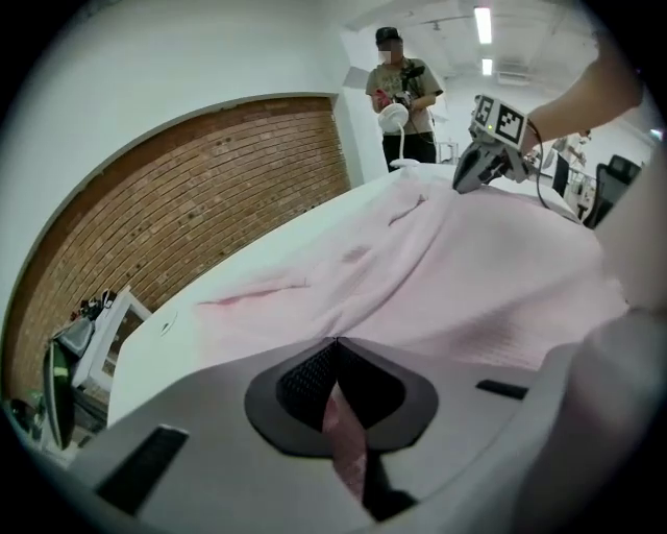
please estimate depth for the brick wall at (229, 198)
940 millimetres.
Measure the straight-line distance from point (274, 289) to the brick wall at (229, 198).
1123 millimetres.
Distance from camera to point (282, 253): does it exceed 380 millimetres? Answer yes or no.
No.
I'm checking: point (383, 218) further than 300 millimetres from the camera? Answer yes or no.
No.
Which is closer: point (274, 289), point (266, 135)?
Point (274, 289).
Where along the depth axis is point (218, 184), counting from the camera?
852 millimetres.
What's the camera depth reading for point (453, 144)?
2854 millimetres.
